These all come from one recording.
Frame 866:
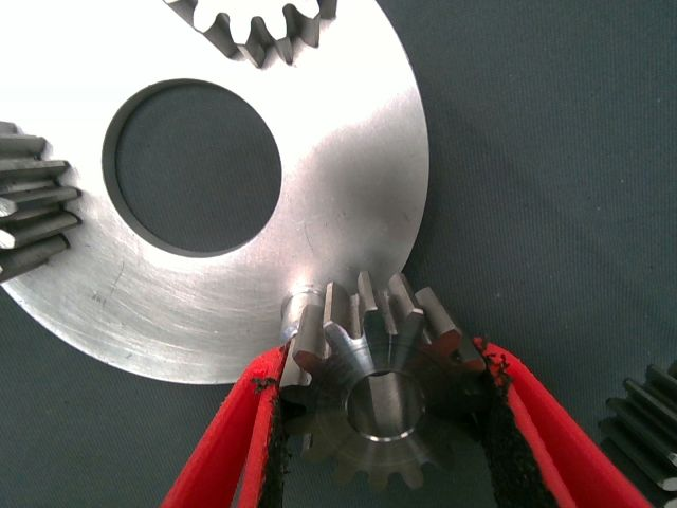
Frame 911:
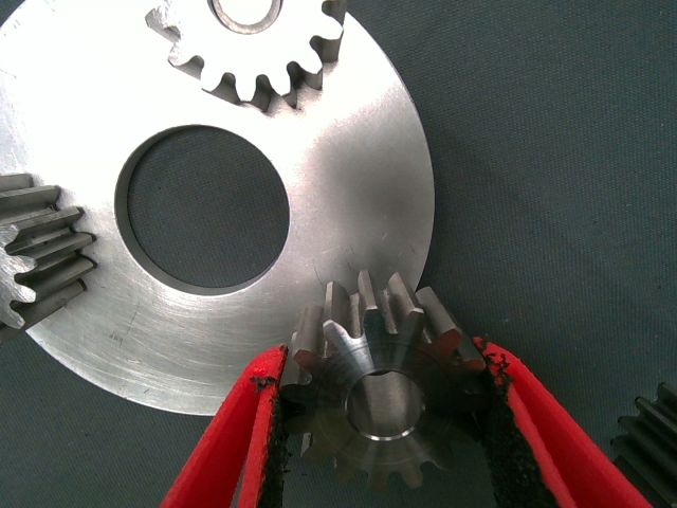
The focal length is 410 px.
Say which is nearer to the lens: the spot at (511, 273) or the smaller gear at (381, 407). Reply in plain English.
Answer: The closer one is the smaller gear at (381, 407).
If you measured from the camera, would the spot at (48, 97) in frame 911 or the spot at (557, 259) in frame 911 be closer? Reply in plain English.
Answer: The closer one is the spot at (48, 97) in frame 911.
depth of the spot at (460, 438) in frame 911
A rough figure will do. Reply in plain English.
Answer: The camera is 3 inches from the spot at (460, 438) in frame 911.
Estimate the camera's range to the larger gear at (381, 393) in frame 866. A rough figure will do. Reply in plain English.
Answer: Estimated at 3 inches.
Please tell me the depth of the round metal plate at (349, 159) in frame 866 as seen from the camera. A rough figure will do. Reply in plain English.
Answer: I'd say 5 inches.
